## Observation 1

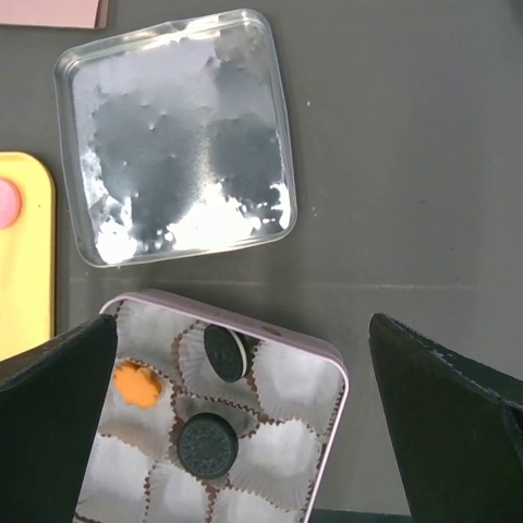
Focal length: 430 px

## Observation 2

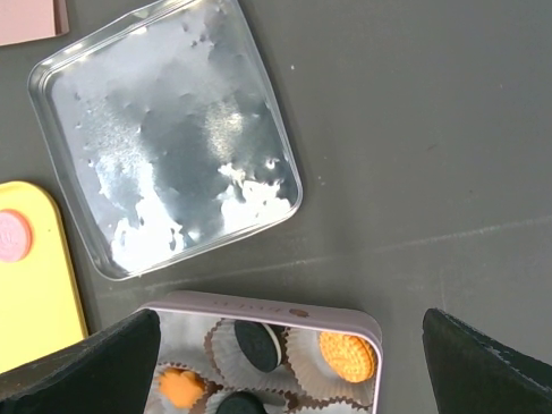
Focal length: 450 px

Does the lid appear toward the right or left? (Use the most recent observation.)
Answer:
left
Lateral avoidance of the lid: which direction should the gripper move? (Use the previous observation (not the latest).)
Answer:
right
